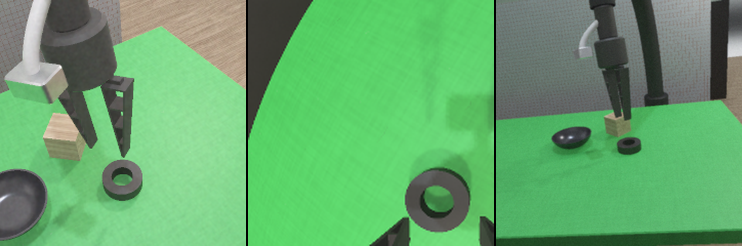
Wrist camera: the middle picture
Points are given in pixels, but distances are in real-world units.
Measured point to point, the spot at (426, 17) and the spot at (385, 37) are 4.9 cm apart.
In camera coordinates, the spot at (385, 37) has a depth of 25.4 cm.
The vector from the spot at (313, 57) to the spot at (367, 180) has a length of 16.4 cm.
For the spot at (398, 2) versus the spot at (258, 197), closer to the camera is the spot at (398, 2).
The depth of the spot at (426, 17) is 23.5 cm.
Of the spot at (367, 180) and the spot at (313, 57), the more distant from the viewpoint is the spot at (313, 57).
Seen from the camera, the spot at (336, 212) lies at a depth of 27.5 cm.
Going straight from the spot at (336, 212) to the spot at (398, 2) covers 25.3 cm.
